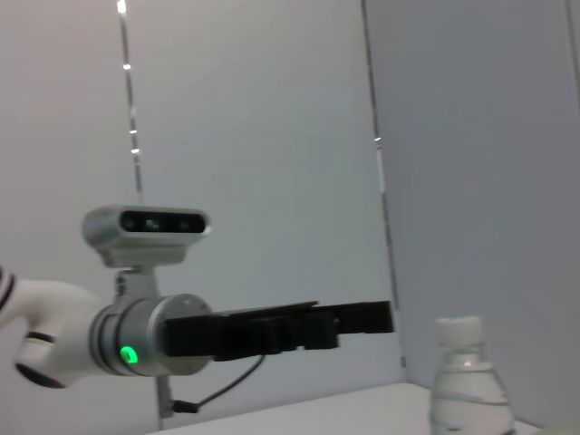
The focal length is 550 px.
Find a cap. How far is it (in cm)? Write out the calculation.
Pixel: (458, 331)
Endpoints: (459, 317), (461, 346)
Apparent size = √((461 − 459)² + (346 − 317)²) = 29 px
Real size ≈ 2.0 cm
Depth = focal length × real size ÷ apparent size = 550 × 2.0 ÷ 29 = 37.9 cm
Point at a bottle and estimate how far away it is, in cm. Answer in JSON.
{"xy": [469, 403], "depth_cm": 37.8}
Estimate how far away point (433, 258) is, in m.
0.82
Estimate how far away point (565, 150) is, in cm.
59.1
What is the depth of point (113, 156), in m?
0.80
